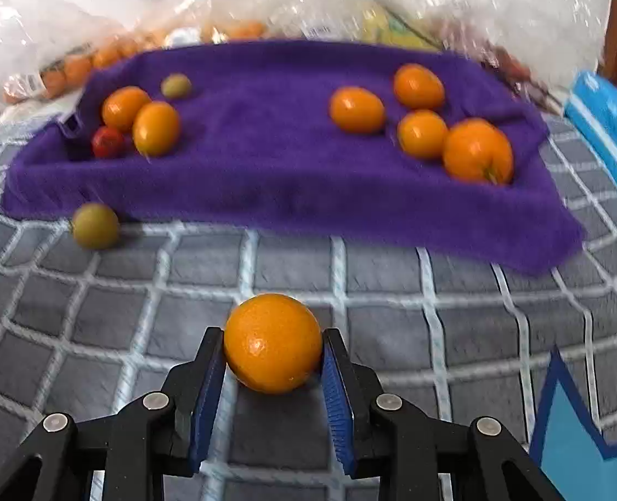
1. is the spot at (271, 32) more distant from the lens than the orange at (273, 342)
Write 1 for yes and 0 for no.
1
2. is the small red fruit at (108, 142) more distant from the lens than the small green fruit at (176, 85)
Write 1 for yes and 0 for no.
0
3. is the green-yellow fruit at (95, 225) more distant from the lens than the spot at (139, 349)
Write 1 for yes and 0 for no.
1
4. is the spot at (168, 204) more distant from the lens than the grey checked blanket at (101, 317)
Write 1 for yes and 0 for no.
1
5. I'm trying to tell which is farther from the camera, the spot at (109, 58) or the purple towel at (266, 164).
The spot at (109, 58).
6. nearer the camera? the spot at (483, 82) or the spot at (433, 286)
The spot at (433, 286).
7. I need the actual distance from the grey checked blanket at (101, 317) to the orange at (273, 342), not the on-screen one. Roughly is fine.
About 9 centimeters.
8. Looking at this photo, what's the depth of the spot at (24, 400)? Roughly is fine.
About 10 centimeters.
